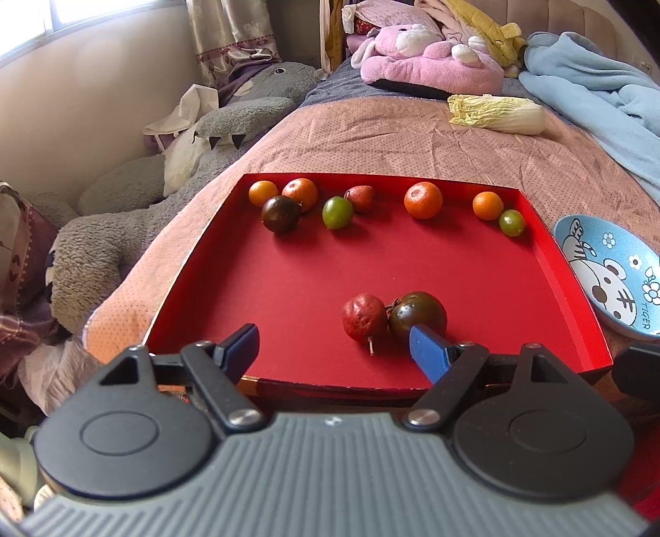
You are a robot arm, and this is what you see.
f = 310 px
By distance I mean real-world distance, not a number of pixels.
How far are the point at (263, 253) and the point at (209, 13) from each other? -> about 154.9 cm
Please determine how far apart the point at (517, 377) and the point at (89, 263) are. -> about 70.2 cm
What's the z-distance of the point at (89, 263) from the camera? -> about 49.1 cm
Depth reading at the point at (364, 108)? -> about 56.7 cm
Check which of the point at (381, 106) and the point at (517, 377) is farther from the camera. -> the point at (381, 106)
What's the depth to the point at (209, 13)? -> about 108.7 cm
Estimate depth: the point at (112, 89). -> about 84.6 cm
